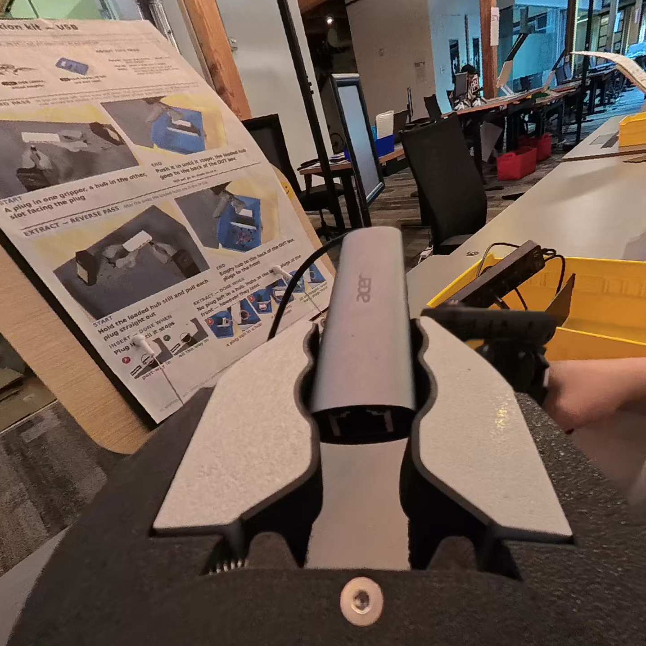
Question: Calculate the distance from the surface at 337,495 to the surface at 237,616. Report lengths in cm. Roughly is fine. Tell me briefly.
Answer: From the surface at 337,495 to the surface at 237,616 it is 39 cm.

Question: What's the z-distance of the surface at 24,35 from the camera? Report lengths in cm. Roughly is fine. Tell me briefly.
Answer: From the viewpoint of this photo, the surface at 24,35 is 44 cm away.

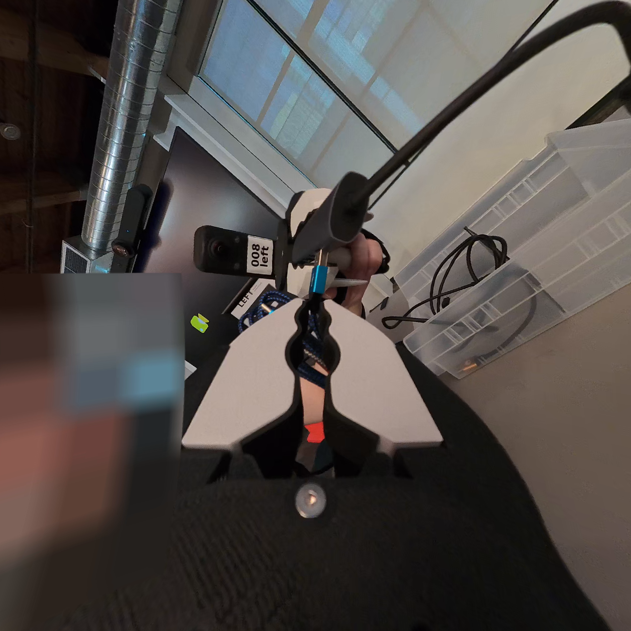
Question: Calculate the distance from the surface at 421,216 to the surface at 324,71. Report lengths in cm. Roughly is fine. Tell me briefly.
Answer: From the surface at 421,216 to the surface at 324,71 it is 152 cm.

Question: What's the z-distance of the surface at 20,199 from the camera? Report lengths in cm. Roughly is fine. Tell me briefly.
Answer: From the viewpoint of this photo, the surface at 20,199 is 236 cm away.

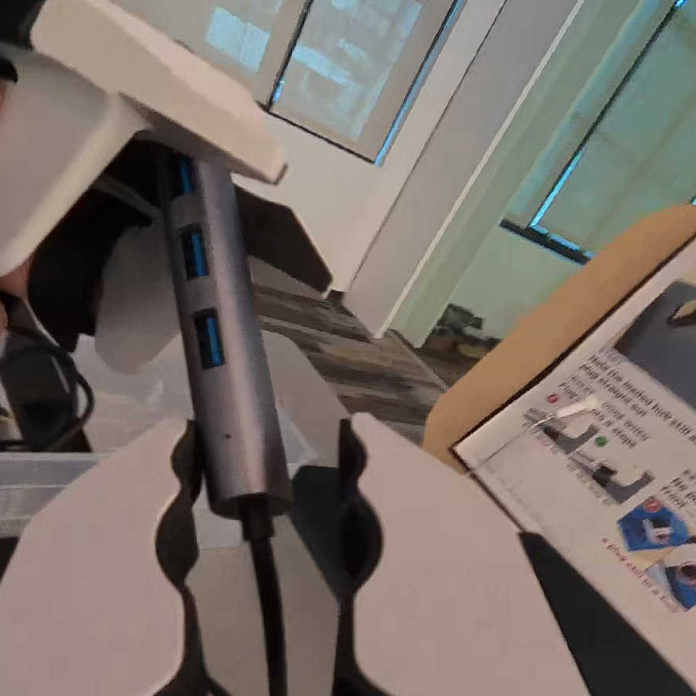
Question: Calculate the distance from the surface at 517,262 to the surface at 451,623. Report lengths in cm. Roughly is fine. Tell me briefly.
Answer: From the surface at 517,262 to the surface at 451,623 it is 467 cm.

Question: What's the z-distance of the surface at 451,623 from the camera? Report lengths in cm. Roughly is fine. Tell me briefly.
Answer: From the viewpoint of this photo, the surface at 451,623 is 8 cm away.

